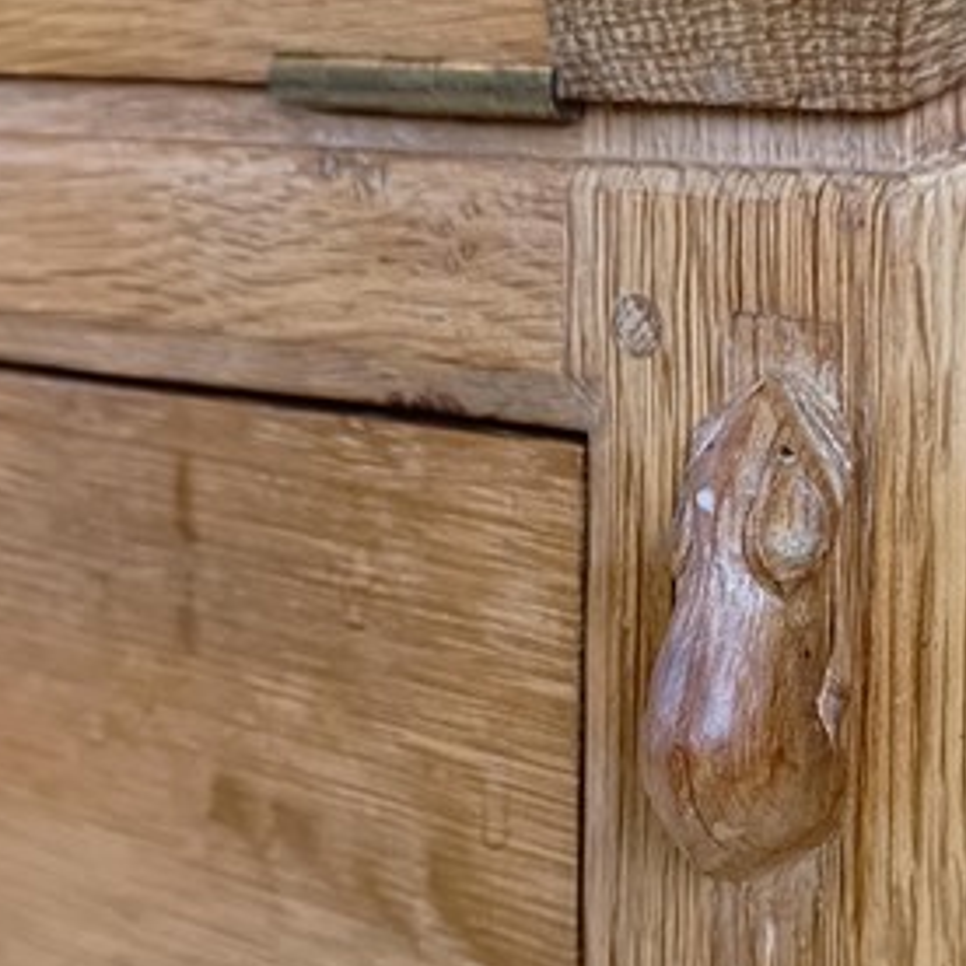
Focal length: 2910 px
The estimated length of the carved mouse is fifty-two millimetres.
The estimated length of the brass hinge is thirty-three millimetres.
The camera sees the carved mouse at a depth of three hundred millimetres.
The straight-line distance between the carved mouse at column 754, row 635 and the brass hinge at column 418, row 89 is sixty-seven millimetres.
